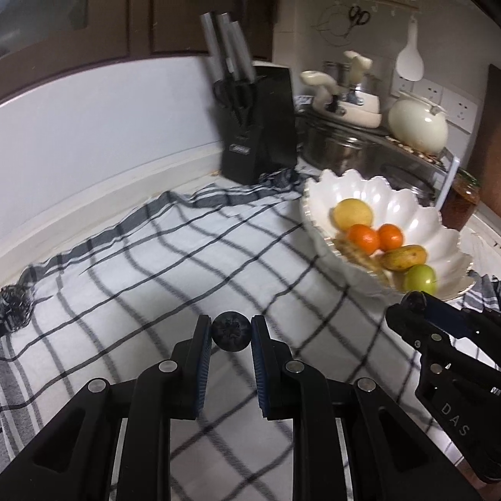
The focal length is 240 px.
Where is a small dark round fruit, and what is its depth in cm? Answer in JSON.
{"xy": [229, 336], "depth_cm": 11.6}
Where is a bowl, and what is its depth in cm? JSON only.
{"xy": [380, 192], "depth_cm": 36.1}
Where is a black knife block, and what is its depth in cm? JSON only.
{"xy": [256, 127], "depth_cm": 36.1}
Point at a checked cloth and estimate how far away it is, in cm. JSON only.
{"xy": [141, 269], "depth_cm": 28.4}
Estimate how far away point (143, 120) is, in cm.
32.3
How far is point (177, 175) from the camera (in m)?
0.422
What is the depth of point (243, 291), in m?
0.265
